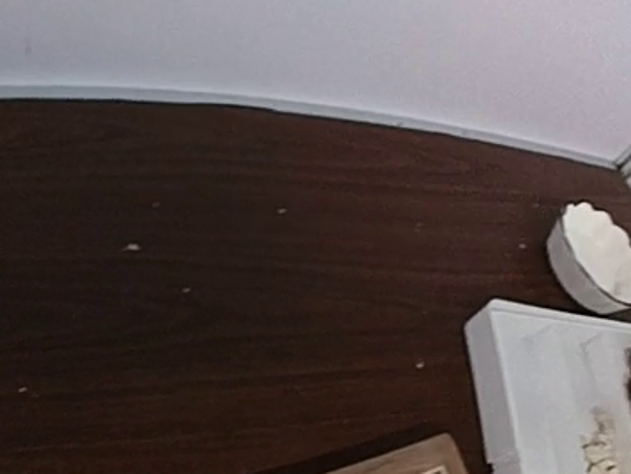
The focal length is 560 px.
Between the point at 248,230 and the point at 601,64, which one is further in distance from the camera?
the point at 601,64

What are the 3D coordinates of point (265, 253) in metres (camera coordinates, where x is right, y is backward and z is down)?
(-0.042, -0.466, 0.014)

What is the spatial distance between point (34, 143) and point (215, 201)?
17.1cm

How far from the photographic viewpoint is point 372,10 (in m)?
0.542

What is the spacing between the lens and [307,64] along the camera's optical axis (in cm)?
58.2

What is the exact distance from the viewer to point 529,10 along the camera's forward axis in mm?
576

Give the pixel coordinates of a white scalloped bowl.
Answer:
(595, 257)

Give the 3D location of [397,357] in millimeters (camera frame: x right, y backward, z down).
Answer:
(68, -453, 98)

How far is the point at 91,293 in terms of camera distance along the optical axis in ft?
1.272

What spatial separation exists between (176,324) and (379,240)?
21.2 centimetres

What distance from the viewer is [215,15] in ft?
1.652

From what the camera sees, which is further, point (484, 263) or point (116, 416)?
point (484, 263)

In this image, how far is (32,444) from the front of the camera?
0.308 m

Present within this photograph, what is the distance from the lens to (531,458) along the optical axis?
43.8 cm

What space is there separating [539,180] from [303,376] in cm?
45.5

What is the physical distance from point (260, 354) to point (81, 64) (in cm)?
33.3

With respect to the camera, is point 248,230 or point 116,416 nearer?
point 116,416

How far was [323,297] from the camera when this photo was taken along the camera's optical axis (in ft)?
1.512
